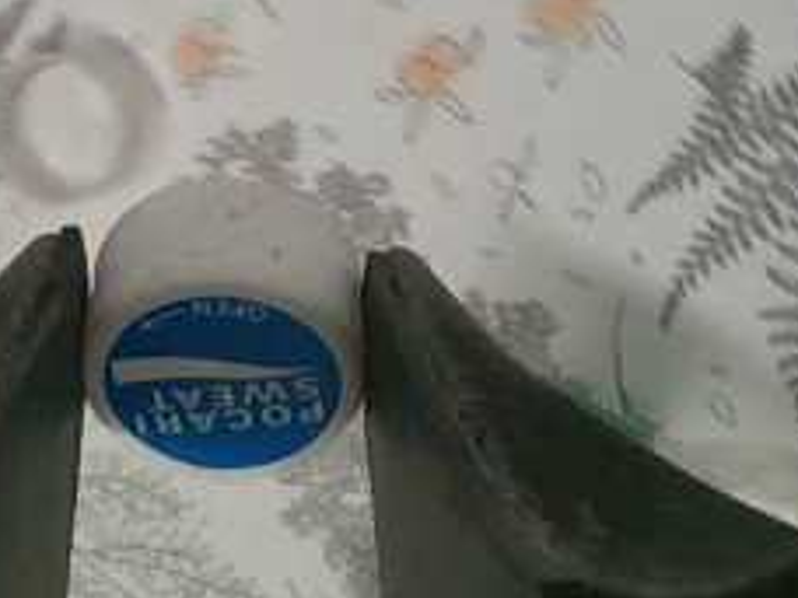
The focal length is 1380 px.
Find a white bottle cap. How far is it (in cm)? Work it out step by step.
Pixel: (222, 319)
Edge pixels: (224, 183), (224, 470)
Apparent size = 470 − 183 = 287 px
Physical size ≈ 3.0 cm
Depth = focal length × physical size / apparent size = 1380 × 3.0 / 287 = 14.4 cm
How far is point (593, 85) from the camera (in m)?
0.323
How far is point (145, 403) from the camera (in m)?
0.139
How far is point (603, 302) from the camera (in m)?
0.325
